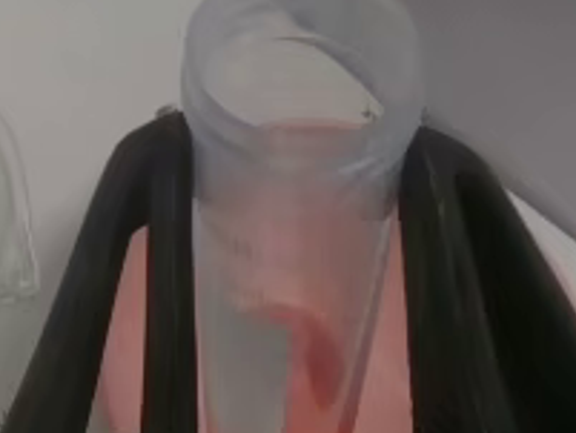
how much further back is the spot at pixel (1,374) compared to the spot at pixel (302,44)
16.1 cm
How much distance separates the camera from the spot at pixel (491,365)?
8.9 cm
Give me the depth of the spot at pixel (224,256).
13.1 cm
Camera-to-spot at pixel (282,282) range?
13.1 cm
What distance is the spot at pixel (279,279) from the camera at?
13.1 cm
